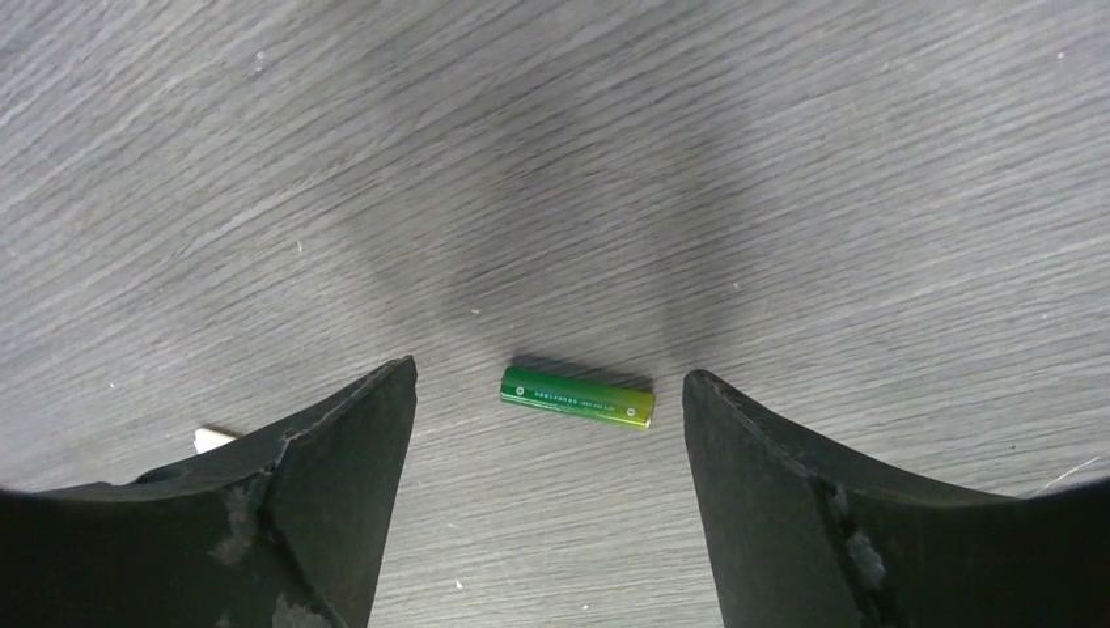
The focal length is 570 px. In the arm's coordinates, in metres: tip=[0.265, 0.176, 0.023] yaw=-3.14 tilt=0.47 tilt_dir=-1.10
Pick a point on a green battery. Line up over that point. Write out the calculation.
Green battery: pixel (541, 391)
Going straight down, the gripper lands at: (557, 355)
Gap right in the picture ≈ -0.004 m
Gap up in the picture ≈ -0.008 m
Picture right, in the arm's axes = (cos(yaw), sin(yaw)) = (cos(-3.14), sin(-3.14)) = (-1.000, -0.002)
Picture up, in the arm's axes = (-sin(yaw), cos(yaw)) = (0.002, -1.000)
Move = gap right × picture right + gap up × picture up = -0.004 × (-1.000, -0.002) + (-0.008) × (0.002, -1.000) = (0.004, 0.008) m
Goal = tip + move = (0.265, 0.176) + (0.004, 0.008) = (0.269, 0.184) m
Distance to move = √(0.004² + 0.008²) = 0.009 m
Lined up to begin with (within 0.02 m)? 0.009 < 0.02, so yes
